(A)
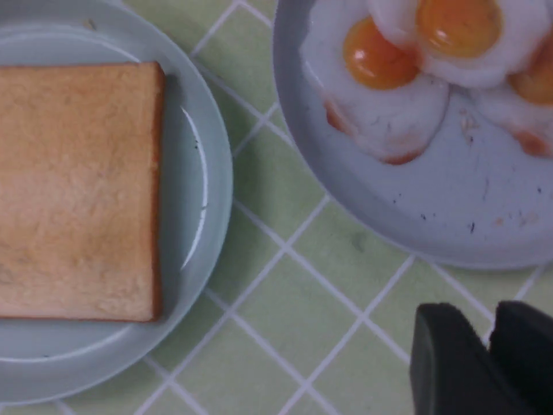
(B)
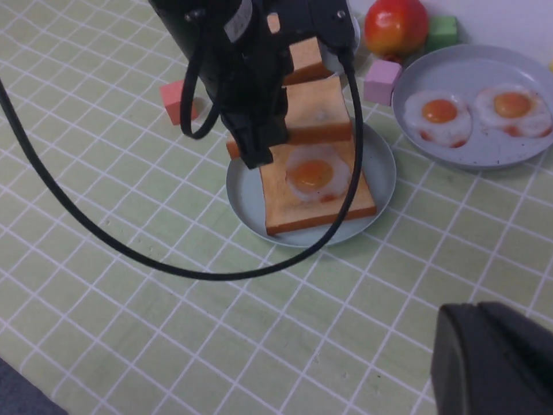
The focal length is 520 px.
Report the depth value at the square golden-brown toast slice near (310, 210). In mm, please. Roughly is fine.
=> 539 millimetres
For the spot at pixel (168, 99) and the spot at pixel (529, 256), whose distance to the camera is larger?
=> The spot at pixel (168, 99)
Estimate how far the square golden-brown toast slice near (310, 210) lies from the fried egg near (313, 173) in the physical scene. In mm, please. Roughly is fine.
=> 42 millimetres
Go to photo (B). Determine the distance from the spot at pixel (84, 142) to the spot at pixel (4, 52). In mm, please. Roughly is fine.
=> 269 millimetres
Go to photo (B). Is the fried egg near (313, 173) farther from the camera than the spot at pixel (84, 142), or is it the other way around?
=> The spot at pixel (84, 142)
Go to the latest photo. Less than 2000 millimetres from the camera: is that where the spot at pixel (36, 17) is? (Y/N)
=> Y
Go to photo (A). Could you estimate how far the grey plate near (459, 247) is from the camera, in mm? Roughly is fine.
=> 250 millimetres
